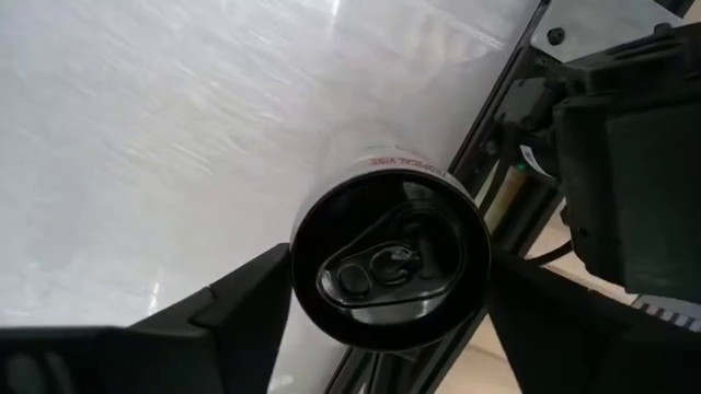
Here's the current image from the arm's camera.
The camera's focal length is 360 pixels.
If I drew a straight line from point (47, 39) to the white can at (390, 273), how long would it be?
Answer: 25.9 cm
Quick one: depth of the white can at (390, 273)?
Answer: 9.8 cm
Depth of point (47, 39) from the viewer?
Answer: 21.6 cm
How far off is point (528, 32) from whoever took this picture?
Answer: 20.8 cm
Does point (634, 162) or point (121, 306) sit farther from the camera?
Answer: Point (121, 306)
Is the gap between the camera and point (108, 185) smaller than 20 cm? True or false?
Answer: False
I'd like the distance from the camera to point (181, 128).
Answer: 23.1 cm
